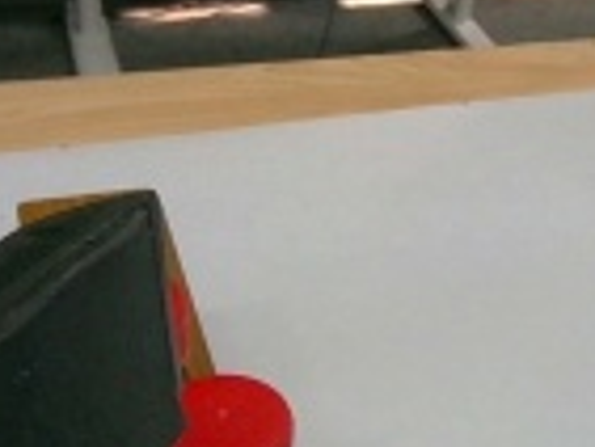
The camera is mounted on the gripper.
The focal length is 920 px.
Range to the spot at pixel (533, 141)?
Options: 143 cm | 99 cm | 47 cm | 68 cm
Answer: 47 cm
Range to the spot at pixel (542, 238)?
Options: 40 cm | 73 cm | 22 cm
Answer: 40 cm
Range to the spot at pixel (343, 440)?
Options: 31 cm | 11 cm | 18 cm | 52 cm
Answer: 31 cm
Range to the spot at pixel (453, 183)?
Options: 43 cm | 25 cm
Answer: 43 cm
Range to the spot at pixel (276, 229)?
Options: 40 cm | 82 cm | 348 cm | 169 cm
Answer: 40 cm
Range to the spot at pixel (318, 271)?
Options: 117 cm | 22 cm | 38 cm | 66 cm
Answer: 38 cm
